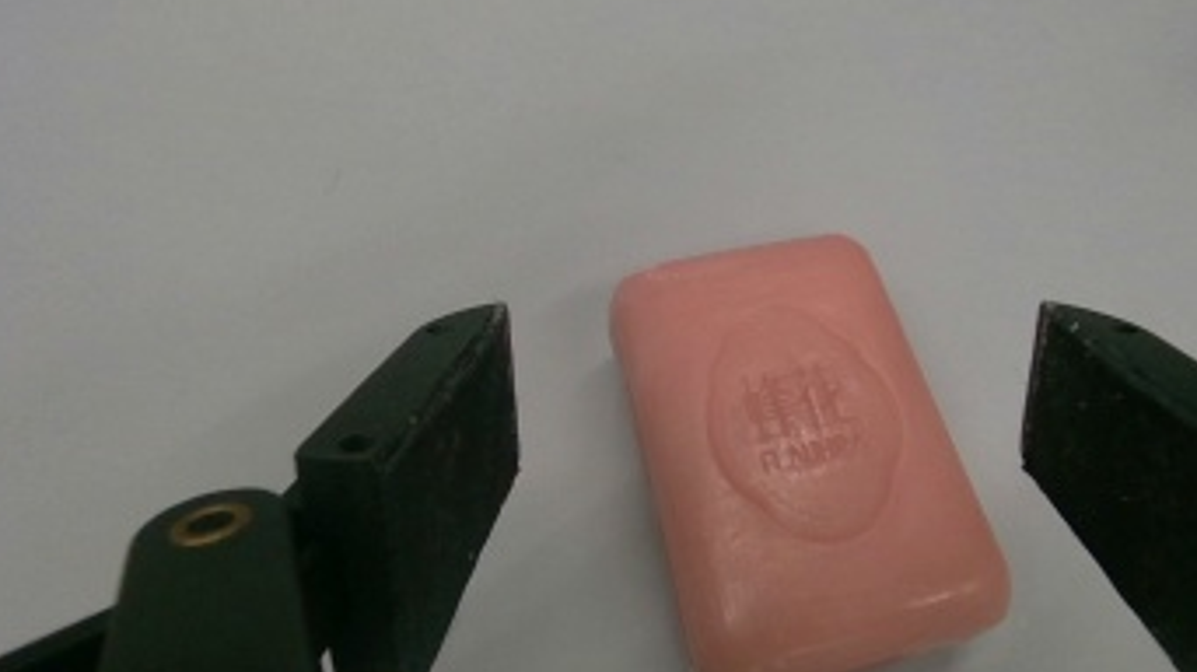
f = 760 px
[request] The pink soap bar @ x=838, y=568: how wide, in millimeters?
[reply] My estimate is 50 mm.
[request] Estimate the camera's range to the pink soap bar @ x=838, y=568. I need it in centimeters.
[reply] It's roughly 11.6 cm from the lens.
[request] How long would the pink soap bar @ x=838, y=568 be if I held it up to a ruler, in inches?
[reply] 2.9 in, roughly.
